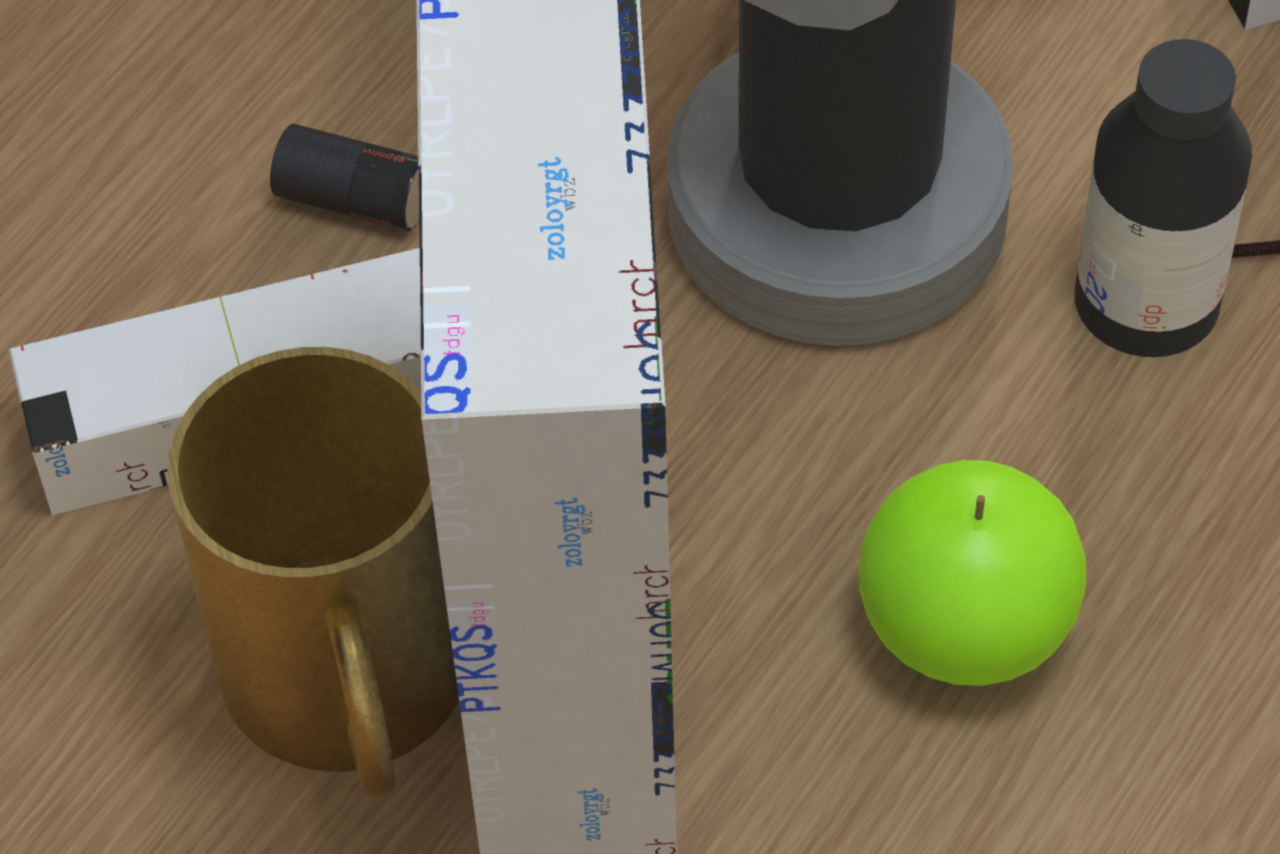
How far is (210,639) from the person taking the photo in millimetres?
996

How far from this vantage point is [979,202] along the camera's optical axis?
109.6 centimetres

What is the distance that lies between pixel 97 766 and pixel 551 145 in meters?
0.337

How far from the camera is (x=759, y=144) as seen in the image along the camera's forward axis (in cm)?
107.7

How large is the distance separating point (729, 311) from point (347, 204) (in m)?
0.137

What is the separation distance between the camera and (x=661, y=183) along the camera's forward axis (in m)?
1.148

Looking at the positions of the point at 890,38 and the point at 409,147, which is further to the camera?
the point at 409,147

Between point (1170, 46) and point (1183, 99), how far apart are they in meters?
0.022

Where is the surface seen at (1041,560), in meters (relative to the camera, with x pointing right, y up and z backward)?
(0.121, -0.040, -0.989)

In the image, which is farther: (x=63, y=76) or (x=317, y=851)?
(x=63, y=76)

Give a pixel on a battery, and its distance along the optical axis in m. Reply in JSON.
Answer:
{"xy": [346, 176], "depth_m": 1.123}

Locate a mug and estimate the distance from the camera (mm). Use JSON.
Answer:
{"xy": [310, 500], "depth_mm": 1031}

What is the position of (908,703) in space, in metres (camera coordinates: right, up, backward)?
(0.084, -0.086, -1.029)

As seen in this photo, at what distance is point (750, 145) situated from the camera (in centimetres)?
108.4

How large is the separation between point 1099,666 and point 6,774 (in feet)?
1.126

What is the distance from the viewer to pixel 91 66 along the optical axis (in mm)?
1183

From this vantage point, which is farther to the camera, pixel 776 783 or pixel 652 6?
pixel 652 6

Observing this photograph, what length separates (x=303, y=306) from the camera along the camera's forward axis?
3.524 feet

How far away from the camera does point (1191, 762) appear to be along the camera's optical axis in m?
1.016
